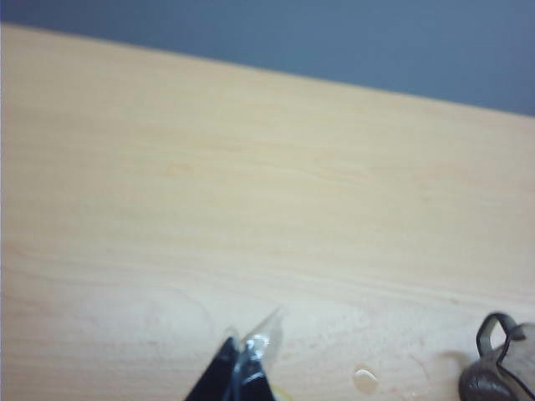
Looking through the gripper camera, what's the vertical distance between the gripper's aim line and the droplet at (365,380), in metres? Round it.
=> Down: 0.15 meters.
